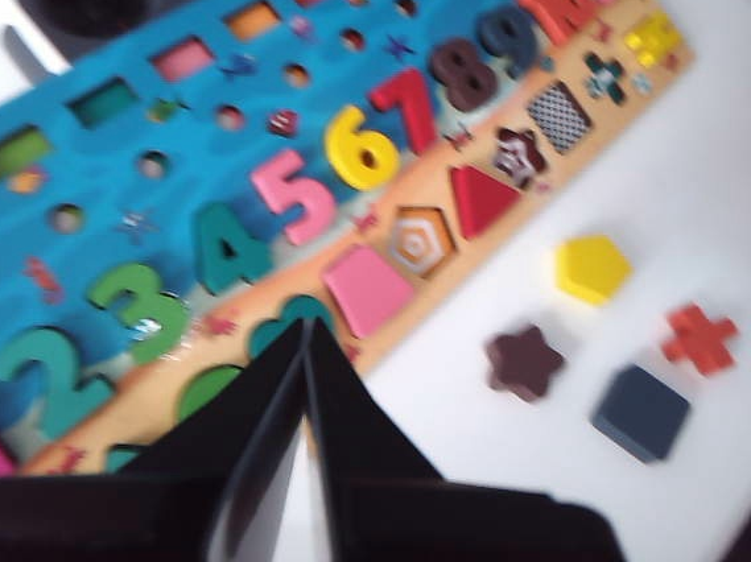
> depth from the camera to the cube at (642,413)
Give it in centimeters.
25.9 cm, roughly.
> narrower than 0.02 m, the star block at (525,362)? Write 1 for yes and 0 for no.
0
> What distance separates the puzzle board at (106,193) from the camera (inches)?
The depth is 9.2 in.
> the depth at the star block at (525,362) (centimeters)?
About 26.3 cm from the camera.
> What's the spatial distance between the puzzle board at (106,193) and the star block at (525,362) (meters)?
About 0.189 m.
